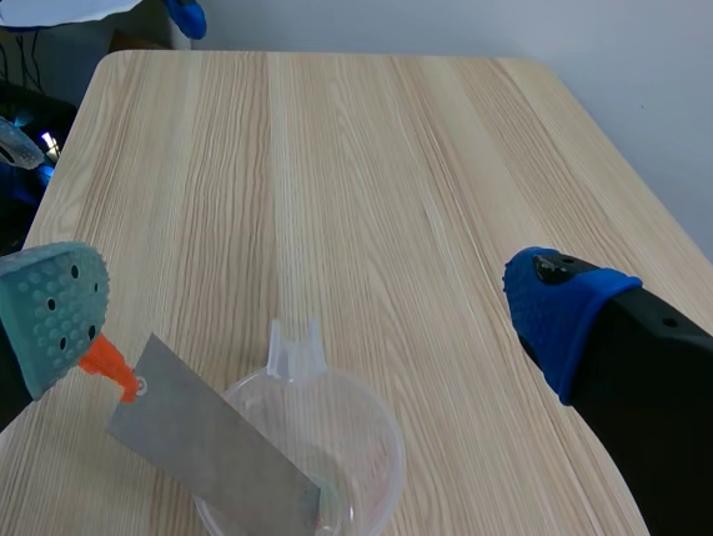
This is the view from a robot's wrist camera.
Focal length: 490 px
> Estimate the distance between the camera and pixel (383, 68).
(a) 300 millimeters
(b) 633 millimeters
b
> Please estimate how far pixel (342, 389) lies from pixel (132, 156).
(a) 350 millimeters
(b) 665 millimeters
a
> distance from camera to pixel (531, 64)?
(a) 677 millimeters
(b) 1254 millimeters
(c) 365 millimeters
a
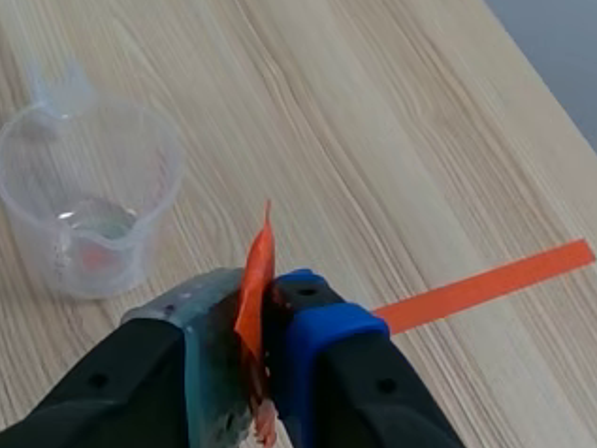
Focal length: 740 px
> Estimate the distance between the camera and pixel (104, 211).
(a) 469 millimeters
(b) 713 millimeters
a
> Please estimate how far pixel (451, 121) lies from pixel (469, 159).
(a) 36 millimeters
(b) 19 millimeters
a
> distance from camera to pixel (451, 121)?
(a) 575 millimeters
(b) 1278 millimeters
(c) 858 millimeters
a
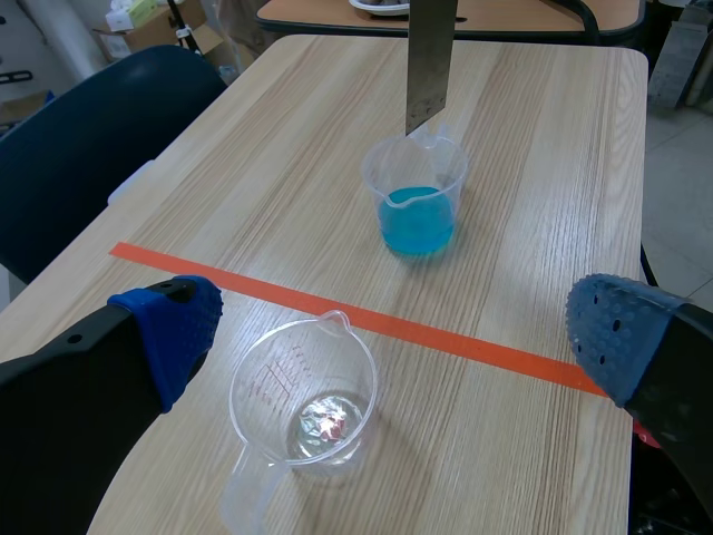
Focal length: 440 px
> Estimate the distance between the camera and pixel (351, 352).
(a) 525 millimeters
(b) 181 millimeters
(c) 308 millimeters
c
> Please estimate how far pixel (440, 445) lies from pixel (145, 400).
(a) 271 millimeters
(b) 419 millimeters
(c) 113 millimeters
(d) 175 millimeters
a
> distance from camera to pixel (440, 445)?
(a) 1121 millimeters
(b) 321 millimeters
(c) 600 millimeters
b
